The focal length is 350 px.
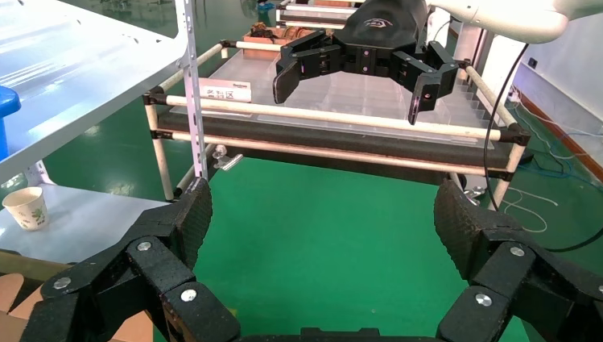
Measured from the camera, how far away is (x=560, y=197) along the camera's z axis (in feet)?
6.90

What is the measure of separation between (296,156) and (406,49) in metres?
0.74

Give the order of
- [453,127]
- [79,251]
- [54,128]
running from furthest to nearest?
[453,127] > [79,251] > [54,128]

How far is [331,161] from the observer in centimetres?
102.0

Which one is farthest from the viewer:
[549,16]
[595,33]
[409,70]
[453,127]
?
[595,33]

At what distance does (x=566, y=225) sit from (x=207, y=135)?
1990 mm

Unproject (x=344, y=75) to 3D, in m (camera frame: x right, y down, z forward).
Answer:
(0.164, -0.366, 1.341)

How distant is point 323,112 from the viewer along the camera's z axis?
3.199ft

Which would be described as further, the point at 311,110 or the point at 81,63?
the point at 311,110

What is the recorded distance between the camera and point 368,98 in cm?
117.4

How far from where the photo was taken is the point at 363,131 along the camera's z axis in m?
1.01

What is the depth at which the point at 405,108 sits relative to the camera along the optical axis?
1.13 meters

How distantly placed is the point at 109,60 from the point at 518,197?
224.8 cm

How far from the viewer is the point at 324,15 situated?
208.3 centimetres

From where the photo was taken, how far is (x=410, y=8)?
13.13 inches

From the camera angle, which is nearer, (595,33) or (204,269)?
(204,269)

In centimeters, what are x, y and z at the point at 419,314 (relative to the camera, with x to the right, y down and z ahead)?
(17.1, 20.7, 50.0)

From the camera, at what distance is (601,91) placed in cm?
230.8

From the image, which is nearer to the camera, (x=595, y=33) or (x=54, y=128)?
(x=54, y=128)

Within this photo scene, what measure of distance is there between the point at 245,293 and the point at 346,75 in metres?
1.02

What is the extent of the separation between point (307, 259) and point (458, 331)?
51.3 centimetres

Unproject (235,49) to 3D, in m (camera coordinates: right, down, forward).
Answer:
(-0.376, -0.693, 2.004)

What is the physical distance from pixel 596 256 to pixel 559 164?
2.899 feet
